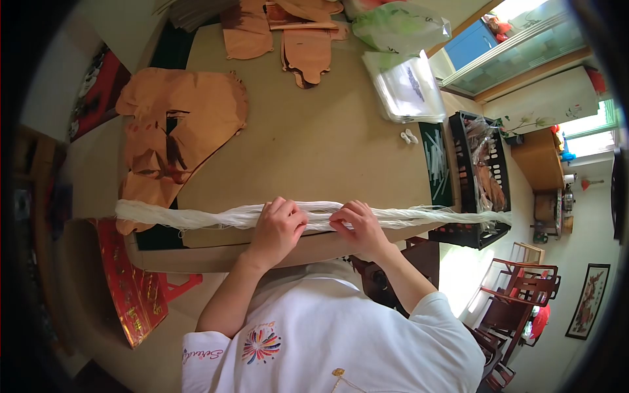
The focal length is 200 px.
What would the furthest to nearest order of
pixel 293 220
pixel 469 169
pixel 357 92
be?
1. pixel 469 169
2. pixel 357 92
3. pixel 293 220

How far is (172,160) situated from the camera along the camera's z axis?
323 millimetres

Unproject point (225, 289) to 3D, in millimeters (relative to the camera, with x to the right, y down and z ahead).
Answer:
(-156, 157, 281)

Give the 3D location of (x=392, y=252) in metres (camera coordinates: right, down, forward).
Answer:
(0.134, 0.106, 0.345)

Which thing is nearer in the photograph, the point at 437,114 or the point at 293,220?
the point at 293,220

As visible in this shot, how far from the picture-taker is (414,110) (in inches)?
17.57

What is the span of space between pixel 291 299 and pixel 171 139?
0.40m

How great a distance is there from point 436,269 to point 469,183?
1.829 ft

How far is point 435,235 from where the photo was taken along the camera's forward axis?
69.0cm

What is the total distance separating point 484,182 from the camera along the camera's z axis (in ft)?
2.02

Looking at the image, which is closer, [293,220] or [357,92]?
[293,220]

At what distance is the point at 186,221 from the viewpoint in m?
0.32

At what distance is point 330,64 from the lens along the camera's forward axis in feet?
1.38

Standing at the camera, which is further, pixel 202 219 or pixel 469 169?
pixel 469 169

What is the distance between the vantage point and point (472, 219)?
44.6cm

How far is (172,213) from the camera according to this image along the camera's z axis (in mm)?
318

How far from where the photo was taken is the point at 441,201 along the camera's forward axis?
1.620 ft

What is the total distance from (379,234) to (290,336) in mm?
229

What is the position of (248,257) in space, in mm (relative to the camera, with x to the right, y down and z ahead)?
(-111, 97, 288)

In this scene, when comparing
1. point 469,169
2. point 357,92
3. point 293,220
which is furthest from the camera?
point 469,169

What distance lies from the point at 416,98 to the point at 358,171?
0.901ft

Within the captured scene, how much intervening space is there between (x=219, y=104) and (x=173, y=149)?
0.441 ft

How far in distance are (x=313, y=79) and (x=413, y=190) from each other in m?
0.36
